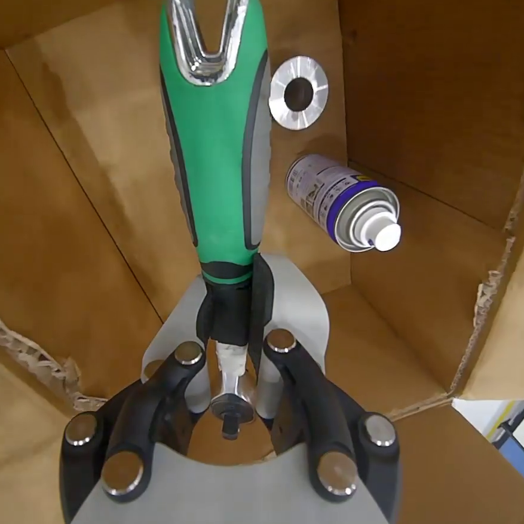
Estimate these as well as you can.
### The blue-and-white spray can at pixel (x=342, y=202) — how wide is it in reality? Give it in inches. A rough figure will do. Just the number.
2

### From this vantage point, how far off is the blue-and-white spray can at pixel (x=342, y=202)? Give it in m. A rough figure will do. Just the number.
0.18

